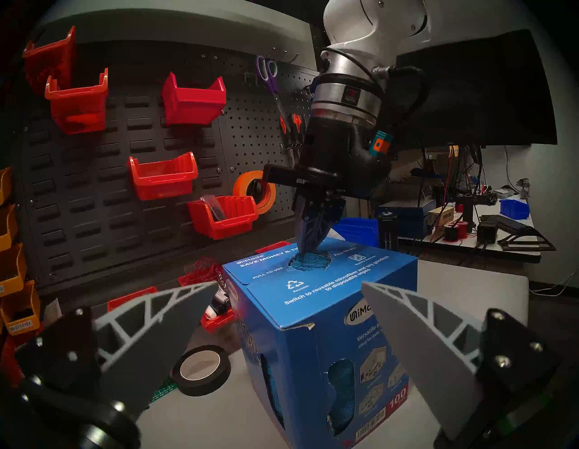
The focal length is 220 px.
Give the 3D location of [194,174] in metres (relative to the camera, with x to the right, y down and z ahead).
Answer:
(-0.164, -0.088, 0.373)

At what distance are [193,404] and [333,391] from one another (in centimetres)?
29.7

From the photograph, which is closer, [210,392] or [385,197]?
[210,392]

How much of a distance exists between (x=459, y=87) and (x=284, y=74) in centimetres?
51.1

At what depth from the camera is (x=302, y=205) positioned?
9.74 inches

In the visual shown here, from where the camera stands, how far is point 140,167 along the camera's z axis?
0.440m

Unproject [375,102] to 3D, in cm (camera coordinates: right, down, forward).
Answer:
(8.7, -12.2, 20.6)

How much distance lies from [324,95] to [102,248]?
502 millimetres

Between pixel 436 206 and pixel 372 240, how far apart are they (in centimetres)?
67.1

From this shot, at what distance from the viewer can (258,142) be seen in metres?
0.632

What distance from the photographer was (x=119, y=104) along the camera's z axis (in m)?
0.401

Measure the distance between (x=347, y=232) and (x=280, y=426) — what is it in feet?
2.018

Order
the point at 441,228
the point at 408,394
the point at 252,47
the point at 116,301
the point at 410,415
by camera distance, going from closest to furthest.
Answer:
the point at 410,415
the point at 408,394
the point at 116,301
the point at 252,47
the point at 441,228

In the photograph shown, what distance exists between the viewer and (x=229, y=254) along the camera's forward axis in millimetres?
597

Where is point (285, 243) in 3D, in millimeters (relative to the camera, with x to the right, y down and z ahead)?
(-9, 55, 662)

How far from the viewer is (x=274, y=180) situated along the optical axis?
228 mm

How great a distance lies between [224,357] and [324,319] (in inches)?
13.65

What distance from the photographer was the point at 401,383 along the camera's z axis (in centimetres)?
25.8

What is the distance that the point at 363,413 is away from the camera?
22.1 centimetres

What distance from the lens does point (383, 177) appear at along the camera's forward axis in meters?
0.191

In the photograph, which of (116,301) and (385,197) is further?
(385,197)

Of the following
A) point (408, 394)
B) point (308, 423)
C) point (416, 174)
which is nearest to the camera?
point (308, 423)

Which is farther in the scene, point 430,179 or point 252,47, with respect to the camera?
point 430,179
